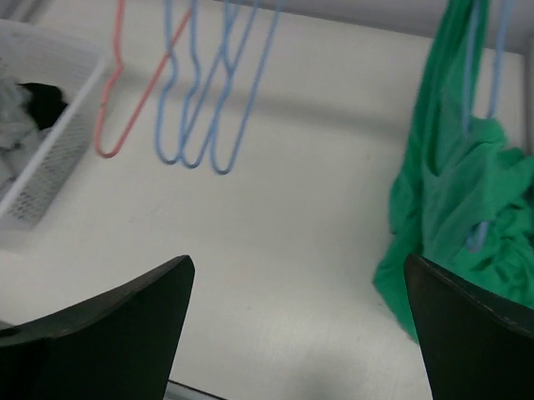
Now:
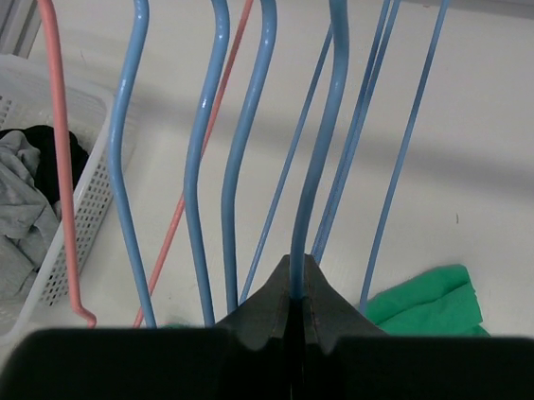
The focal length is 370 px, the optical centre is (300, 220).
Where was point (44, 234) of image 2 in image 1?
[28, 148]
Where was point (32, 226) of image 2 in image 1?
[18, 143]
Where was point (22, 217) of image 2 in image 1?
[12, 130]
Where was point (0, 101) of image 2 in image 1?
[0, 62]
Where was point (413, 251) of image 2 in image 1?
[335, 181]
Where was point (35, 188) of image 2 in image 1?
[27, 113]
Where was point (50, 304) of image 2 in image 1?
[18, 217]
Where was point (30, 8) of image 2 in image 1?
[31, 7]
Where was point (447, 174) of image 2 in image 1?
[360, 129]
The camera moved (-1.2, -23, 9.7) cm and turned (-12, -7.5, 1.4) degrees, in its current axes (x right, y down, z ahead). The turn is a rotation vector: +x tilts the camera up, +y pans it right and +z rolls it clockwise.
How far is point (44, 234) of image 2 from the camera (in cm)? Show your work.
In image 1: (28, 148)
Lens distortion: small
Corrected for the turn = (28, 148) rotated by (12, 7.5, -1.4) degrees = (81, 79)
Disparity in y = 79 - 234 = -155 px
Pixels from centre = 79 - 220 = -141 px
Depth = (focal length × move down - pixels from centre × move ahead) / disparity = (370 × (-23) - (-141) × 9.7) / (-155) = (-8510 - (-1367.7)) / (-155) = -7142.3 / (-155) = 46.1 cm
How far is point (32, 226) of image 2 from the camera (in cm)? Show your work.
In image 1: (18, 143)
Lens distortion: small
Corrected for the turn = (18, 143) rotated by (12, 7.5, -1.4) degrees = (71, 74)
Disparity in y = 74 - 226 = -152 px
Pixels from centre = 74 - 220 = -146 px
Depth = (focal length × move down - pixels from centre × move ahead) / disparity = (370 × (-23) - (-146) × 9.7) / (-152) = (-8510 - (-1416.2)) / (-152) = -7093.8 / (-152) = 46.7 cm
